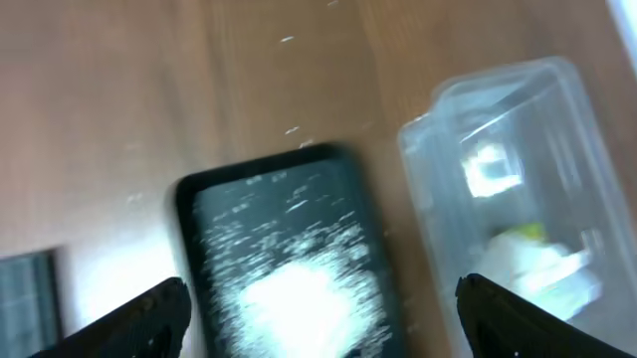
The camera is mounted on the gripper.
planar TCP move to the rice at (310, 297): left by 0.4 inches; down by 7.4 inches
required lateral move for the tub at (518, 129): right
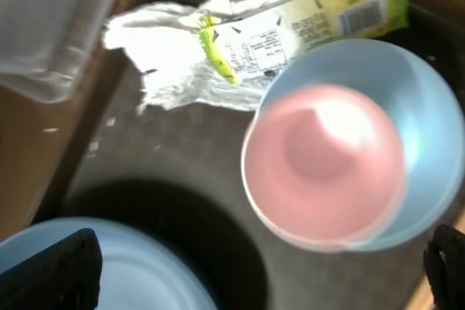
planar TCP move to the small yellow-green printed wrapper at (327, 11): right by 1.7 inches; up by 1.7 inches
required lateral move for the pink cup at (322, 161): right
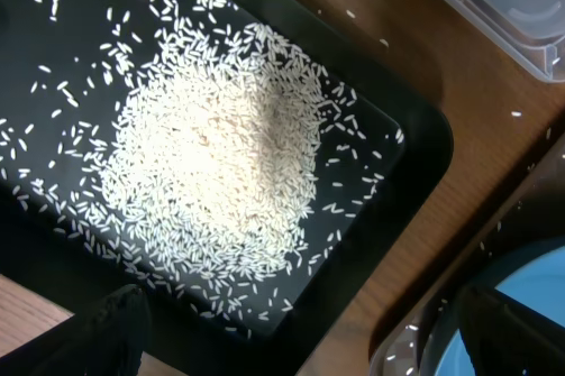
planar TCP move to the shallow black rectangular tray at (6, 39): left by 6.2 inches; up by 2.1 inches
